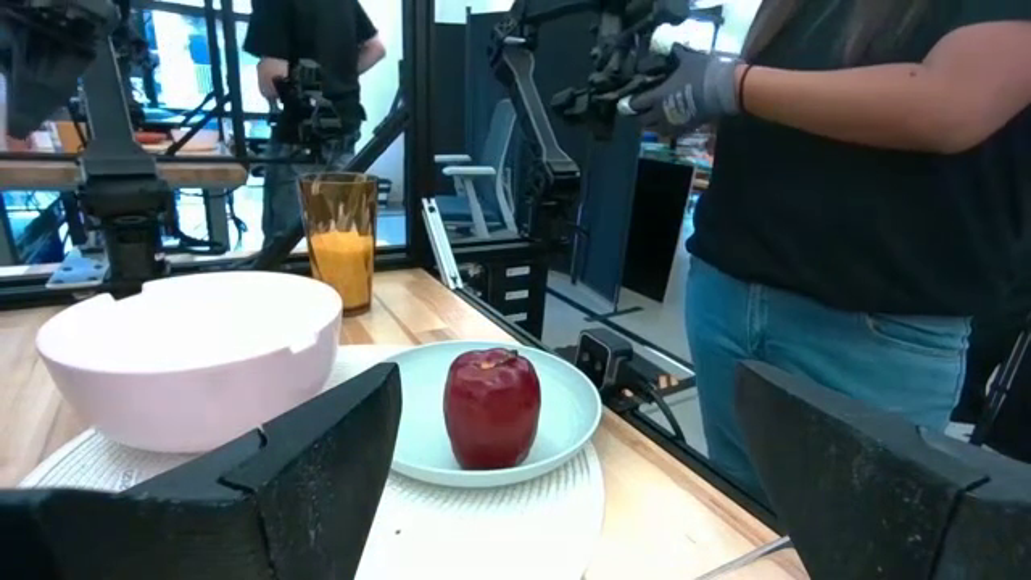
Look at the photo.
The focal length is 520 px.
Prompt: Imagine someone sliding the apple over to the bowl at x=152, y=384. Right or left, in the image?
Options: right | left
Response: left

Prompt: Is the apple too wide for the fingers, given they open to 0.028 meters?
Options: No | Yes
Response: Yes

